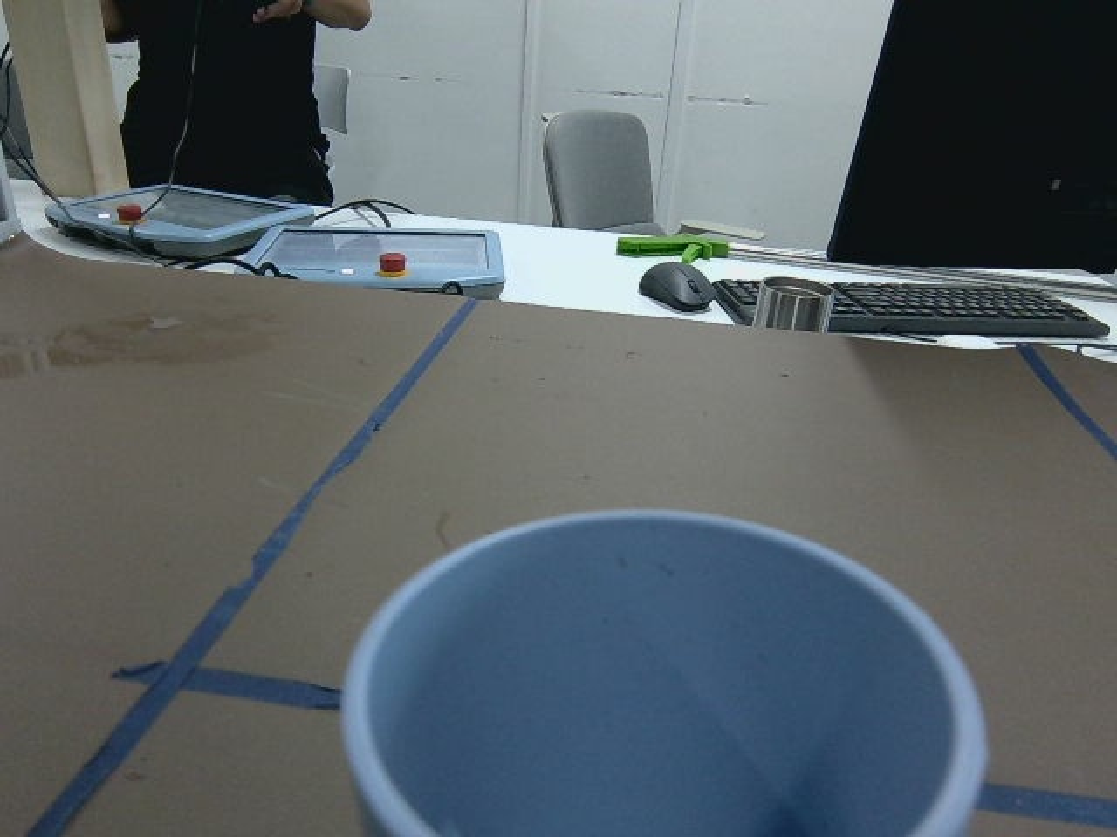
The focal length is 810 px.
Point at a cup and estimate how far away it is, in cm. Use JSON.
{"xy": [603, 672], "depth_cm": 15.3}
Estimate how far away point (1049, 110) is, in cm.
62.0
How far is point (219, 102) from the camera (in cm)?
155.7
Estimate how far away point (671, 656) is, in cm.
15.3
